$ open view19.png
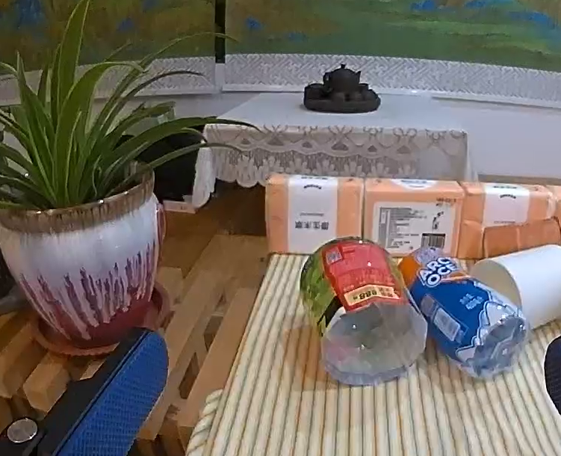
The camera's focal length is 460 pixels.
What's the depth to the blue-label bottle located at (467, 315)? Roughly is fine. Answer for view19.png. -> around 31 centimeters
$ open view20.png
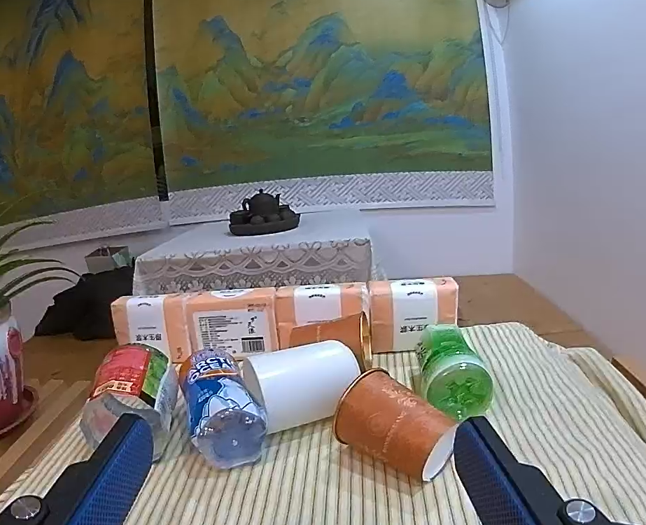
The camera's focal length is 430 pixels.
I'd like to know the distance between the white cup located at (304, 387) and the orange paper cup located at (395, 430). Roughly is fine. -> around 10 centimeters
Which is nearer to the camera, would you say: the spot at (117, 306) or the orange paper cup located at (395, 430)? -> the orange paper cup located at (395, 430)
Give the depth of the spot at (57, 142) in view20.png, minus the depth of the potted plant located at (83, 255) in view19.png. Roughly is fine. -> 146 centimeters
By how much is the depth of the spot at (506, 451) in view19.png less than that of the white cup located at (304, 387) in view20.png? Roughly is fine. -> 11 centimeters
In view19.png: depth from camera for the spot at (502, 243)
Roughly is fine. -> around 45 centimeters
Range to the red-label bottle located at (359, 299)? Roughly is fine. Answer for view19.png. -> around 31 centimeters
